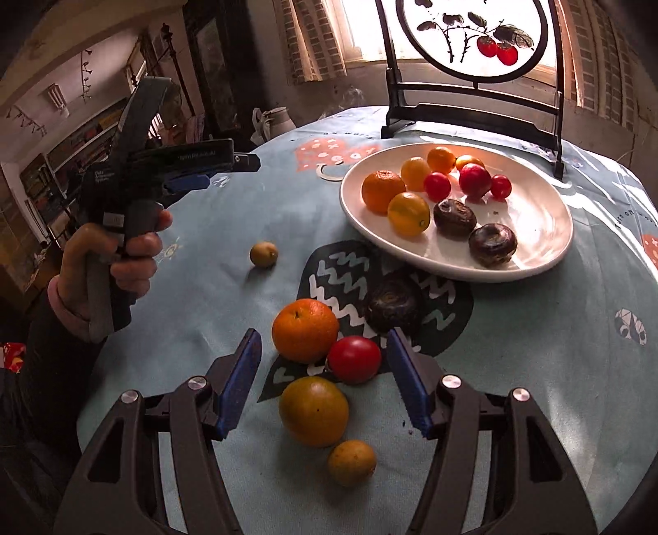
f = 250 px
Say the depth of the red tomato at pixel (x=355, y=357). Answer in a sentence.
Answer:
The z-distance from the camera to the red tomato at pixel (x=355, y=357) is 13.9 cm.
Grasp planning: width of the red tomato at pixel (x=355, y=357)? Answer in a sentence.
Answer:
The red tomato at pixel (x=355, y=357) measures 3.2 cm across.
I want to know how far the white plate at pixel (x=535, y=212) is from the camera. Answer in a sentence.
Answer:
The estimated depth of the white plate at pixel (x=535, y=212) from the camera is 20.7 cm.
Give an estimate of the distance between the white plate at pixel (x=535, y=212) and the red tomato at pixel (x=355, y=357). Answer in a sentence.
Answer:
distance from the white plate at pixel (x=535, y=212) to the red tomato at pixel (x=355, y=357) is roughly 25.6 cm
